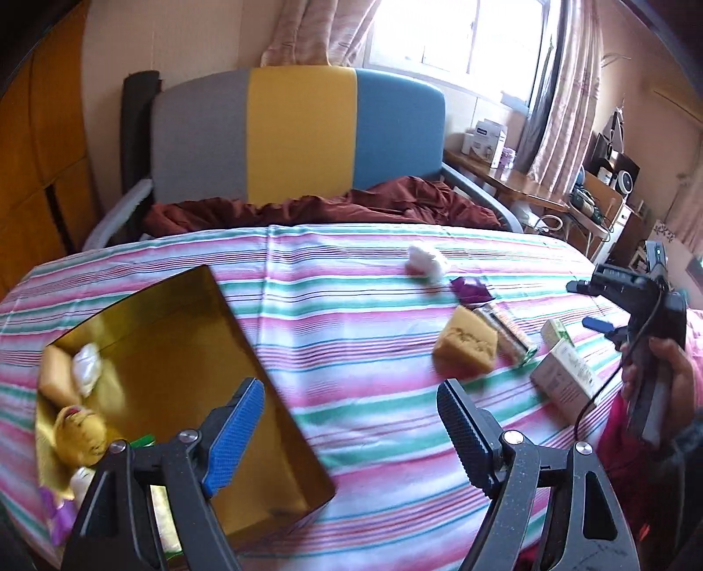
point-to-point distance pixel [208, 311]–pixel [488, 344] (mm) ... 337
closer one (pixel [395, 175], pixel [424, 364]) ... pixel [424, 364]
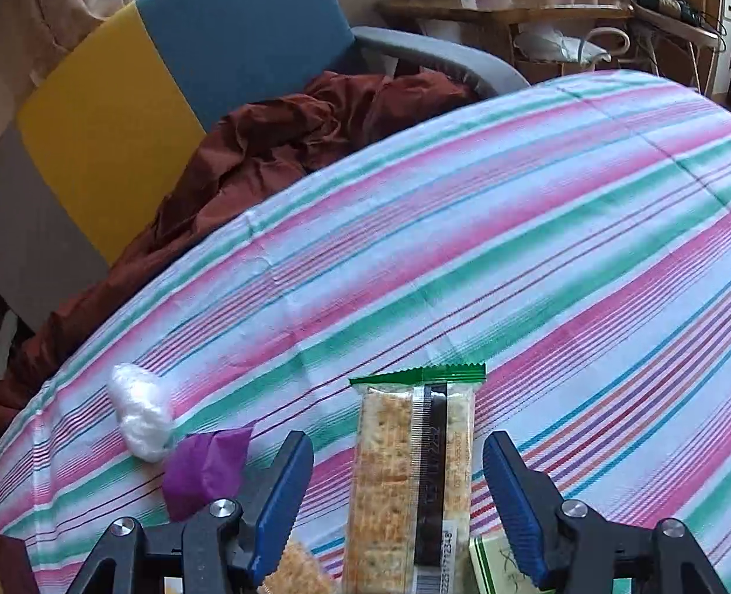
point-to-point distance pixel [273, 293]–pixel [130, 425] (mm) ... 127
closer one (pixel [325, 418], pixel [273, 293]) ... pixel [325, 418]
